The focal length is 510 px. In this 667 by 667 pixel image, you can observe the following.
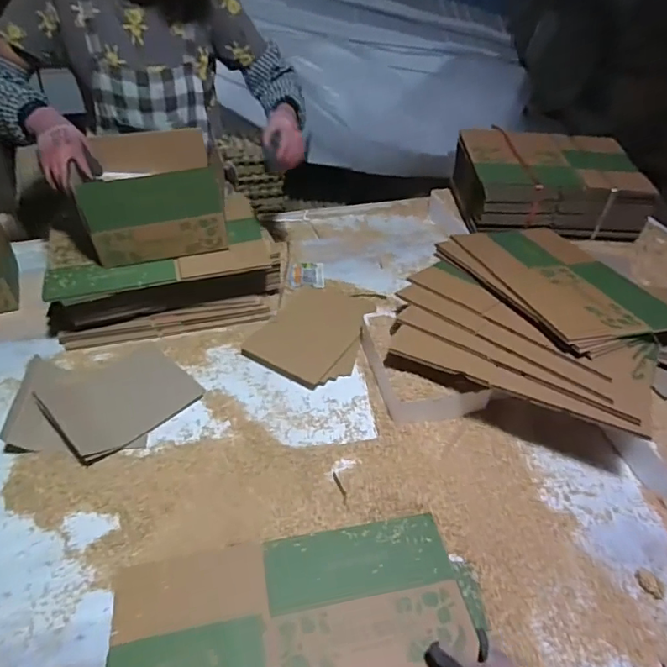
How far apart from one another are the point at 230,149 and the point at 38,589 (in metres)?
2.01

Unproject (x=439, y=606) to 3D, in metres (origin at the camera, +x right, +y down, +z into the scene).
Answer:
(0.132, 0.341, 0.631)

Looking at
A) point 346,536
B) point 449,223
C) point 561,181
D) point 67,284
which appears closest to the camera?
point 346,536

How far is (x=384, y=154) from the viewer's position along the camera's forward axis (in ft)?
7.67

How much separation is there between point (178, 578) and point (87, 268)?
0.62 metres

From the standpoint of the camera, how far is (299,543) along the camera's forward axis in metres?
0.69

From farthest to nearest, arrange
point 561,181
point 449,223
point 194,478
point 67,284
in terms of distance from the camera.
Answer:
1. point 449,223
2. point 561,181
3. point 67,284
4. point 194,478

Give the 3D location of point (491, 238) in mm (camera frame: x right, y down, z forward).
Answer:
(360, -215, 1150)

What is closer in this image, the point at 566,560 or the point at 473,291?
the point at 566,560

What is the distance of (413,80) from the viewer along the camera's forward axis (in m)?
2.38

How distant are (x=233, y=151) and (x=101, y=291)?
5.153 feet

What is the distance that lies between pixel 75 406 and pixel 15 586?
28.9cm

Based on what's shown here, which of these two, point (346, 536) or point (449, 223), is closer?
point (346, 536)

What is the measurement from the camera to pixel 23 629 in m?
0.66

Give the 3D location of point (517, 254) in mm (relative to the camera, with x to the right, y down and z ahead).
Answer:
(407, -174, 1124)

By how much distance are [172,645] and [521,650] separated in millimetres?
444

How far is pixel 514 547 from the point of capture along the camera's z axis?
767 mm

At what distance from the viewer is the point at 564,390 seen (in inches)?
32.46

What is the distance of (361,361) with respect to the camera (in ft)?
3.42

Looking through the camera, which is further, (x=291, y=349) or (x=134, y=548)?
(x=291, y=349)

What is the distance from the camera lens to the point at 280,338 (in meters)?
1.06

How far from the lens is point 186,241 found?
994 millimetres

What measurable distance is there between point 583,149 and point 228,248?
935mm
